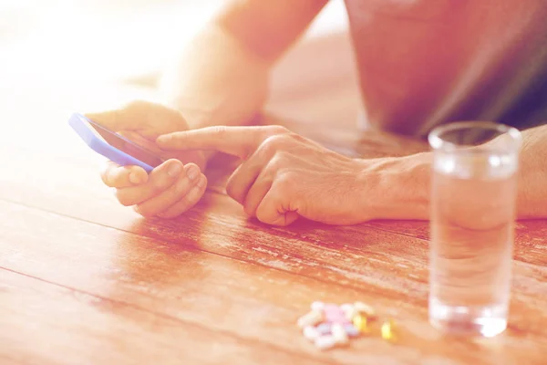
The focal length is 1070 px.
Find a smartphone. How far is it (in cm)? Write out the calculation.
Location: (113, 144)
Edges: (68, 120), (157, 166)
Span in pixels = √((157 - 68)² + (166 - 120)²) = 100 px
Real span ≈ 8.2 cm
Distance = focal length · real span / span in pixels = 1070 · 8.2 / 100 = 87.7 cm
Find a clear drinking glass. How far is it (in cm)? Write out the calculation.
Location: (472, 225)
Edges: (469, 333), (478, 121)
Span in pixels = √((478 - 469)² + (333 - 121)²) = 212 px
Real span ≈ 14.5 cm
Distance = focal length · real span / span in pixels = 1070 · 14.5 / 212 = 73.2 cm
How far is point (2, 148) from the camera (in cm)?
105.9
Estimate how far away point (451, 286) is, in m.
0.733
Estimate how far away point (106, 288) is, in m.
0.804
